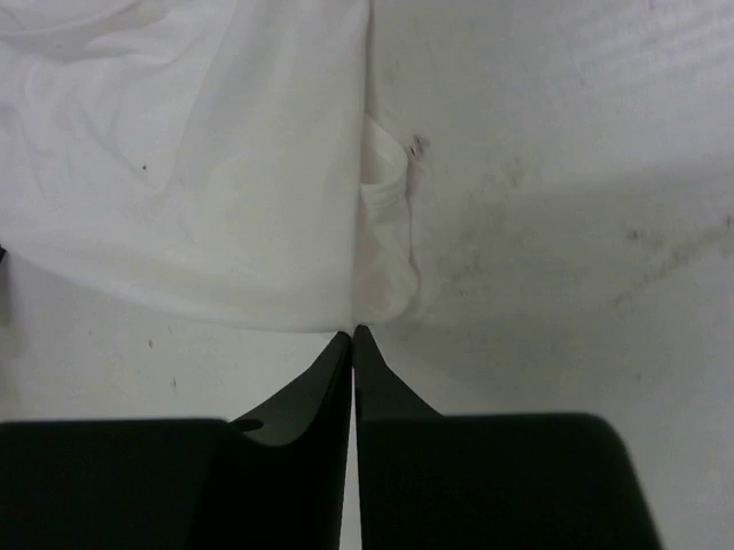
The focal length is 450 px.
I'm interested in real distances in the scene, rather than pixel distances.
(1) How far is point x=63, y=24 to point x=342, y=382?
Solution: 24.7 centimetres.
(2) For point x=63, y=24 and point x=474, y=48, whose distance to the camera is larger?
Solution: Point x=63, y=24.
(3) Is point x=227, y=40 or is point x=102, y=189 the farther one from the camera?
Solution: Point x=102, y=189.
(4) Does the camera see point x=687, y=56 from a shorter distance than point x=451, y=284?
Solution: Yes.
